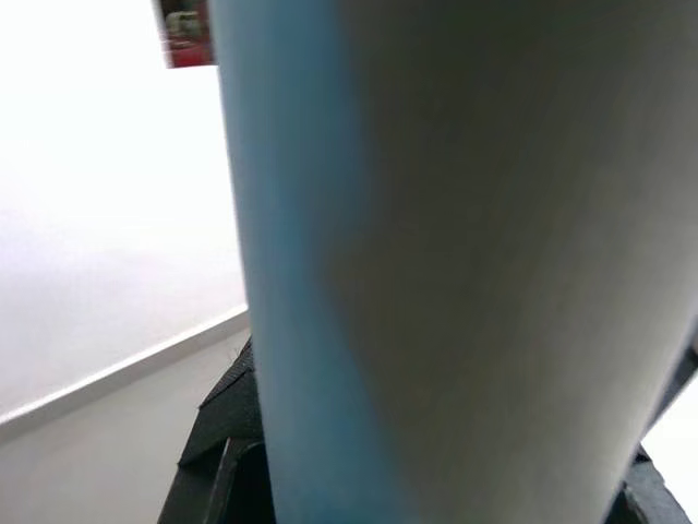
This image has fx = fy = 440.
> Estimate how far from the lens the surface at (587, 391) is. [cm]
4.9
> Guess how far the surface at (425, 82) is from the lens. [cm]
3.5
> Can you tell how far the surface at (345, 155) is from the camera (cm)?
3.9
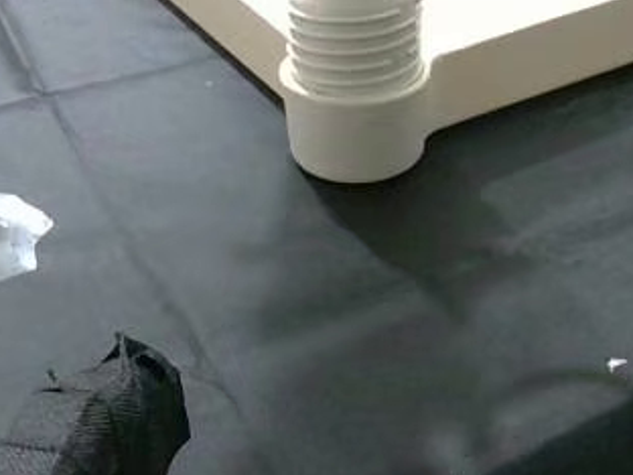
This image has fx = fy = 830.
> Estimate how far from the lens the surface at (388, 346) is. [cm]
25.2
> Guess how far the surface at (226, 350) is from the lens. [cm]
25.5
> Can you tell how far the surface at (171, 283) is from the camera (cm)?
28.3
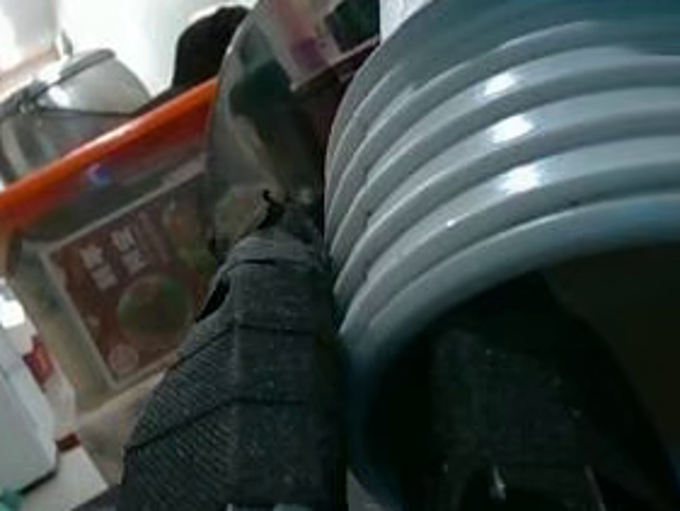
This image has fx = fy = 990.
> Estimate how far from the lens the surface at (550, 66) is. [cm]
8.1
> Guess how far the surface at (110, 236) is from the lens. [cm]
116.3
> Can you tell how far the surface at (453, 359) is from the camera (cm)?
6.8
